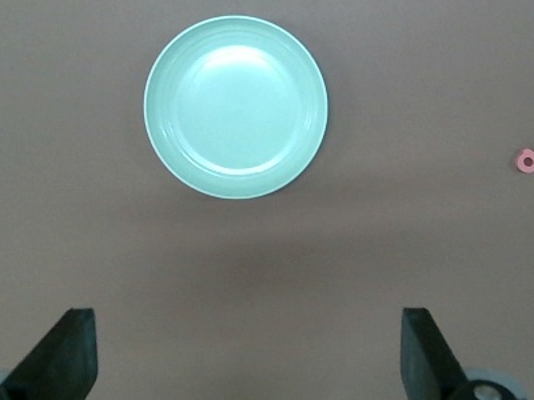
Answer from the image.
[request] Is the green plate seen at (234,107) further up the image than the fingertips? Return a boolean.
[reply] True
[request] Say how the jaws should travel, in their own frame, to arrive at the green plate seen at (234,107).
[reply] 4.4 cm left; 4.5 cm up; 41.2 cm forward
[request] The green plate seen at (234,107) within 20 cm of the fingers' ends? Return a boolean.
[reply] False
